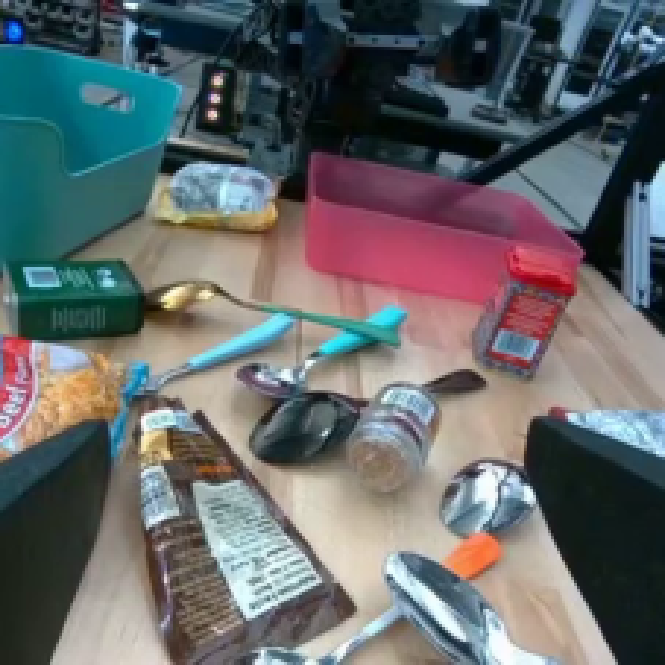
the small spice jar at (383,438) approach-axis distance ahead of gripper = 171 millimeters
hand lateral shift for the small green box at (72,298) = Left by 132 millimeters
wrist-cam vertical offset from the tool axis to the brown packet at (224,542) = Down by 115 millimeters
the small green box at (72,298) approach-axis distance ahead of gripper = 259 millimeters
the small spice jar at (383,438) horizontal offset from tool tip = Right by 48 millimeters
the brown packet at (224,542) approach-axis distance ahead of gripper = 115 millimeters
